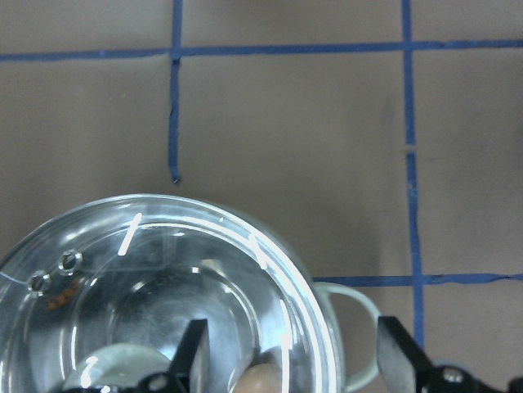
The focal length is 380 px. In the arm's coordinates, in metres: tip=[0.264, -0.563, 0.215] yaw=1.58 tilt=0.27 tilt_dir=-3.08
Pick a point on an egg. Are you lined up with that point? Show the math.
Egg: pixel (262, 378)
Where the gripper would land: (283, 302)
Gap right in the picture ≈ -0.017 m
Gap up in the picture ≈ -0.063 m
Picture right, in the arm's axes = (cos(yaw), sin(yaw)) = (cos(1.58), sin(1.58)) = (-0.009, 1.000)
Picture up, in the arm's axes = (-sin(yaw), cos(yaw)) = (-1.000, -0.009)
Move = gap right · picture right + gap up · picture up = -0.017 · (-0.009, 1.000) + (-0.063) · (-1.000, -0.009) = (0.063, -0.016) m
Goal = tip + move = (0.264, -0.563) + (0.063, -0.016) = (0.327, -0.579) m
Distance to move = √(0.063² + (-0.016)²) = 0.065 m
Lined up (within 0.02 m)? 0.065 ≥ 0.02, so no
